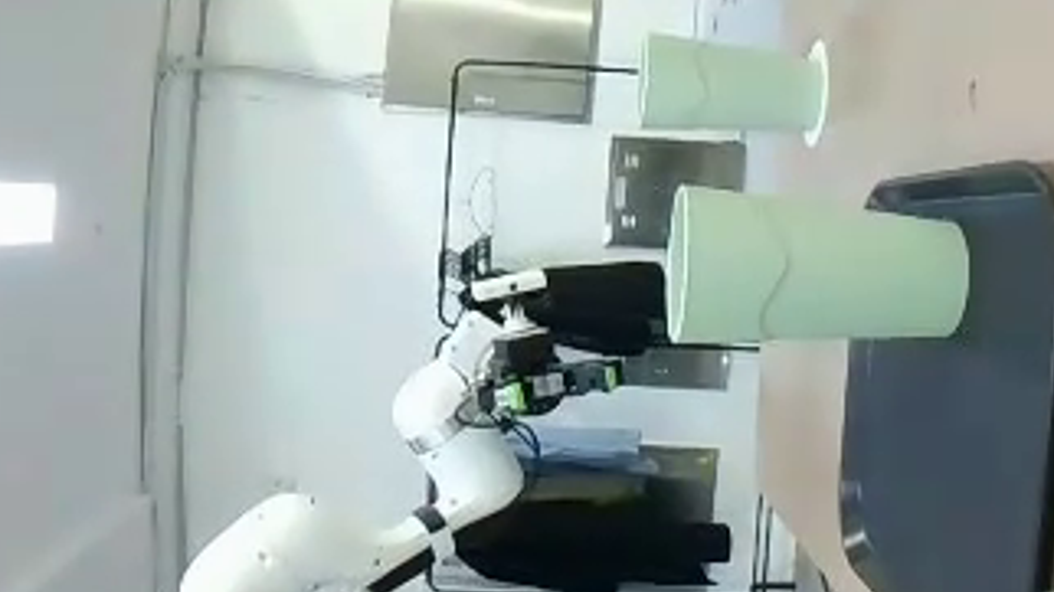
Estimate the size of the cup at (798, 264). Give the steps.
Real size ~ 16.4 cm
Endpoints: (669, 264), (967, 264)
Size in pixels = 967 - 669 = 298 px
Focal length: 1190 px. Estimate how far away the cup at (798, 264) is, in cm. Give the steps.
Depth = focal length * real size / size in pixels = 1190 * 16.4 / 298 = 65.5 cm
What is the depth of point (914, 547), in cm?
69.2
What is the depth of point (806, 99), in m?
1.012
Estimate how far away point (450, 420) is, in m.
1.262
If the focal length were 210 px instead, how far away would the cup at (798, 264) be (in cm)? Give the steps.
Depth = focal length * real size / size in pixels = 210 * 16.4 / 298 = 11.6 cm
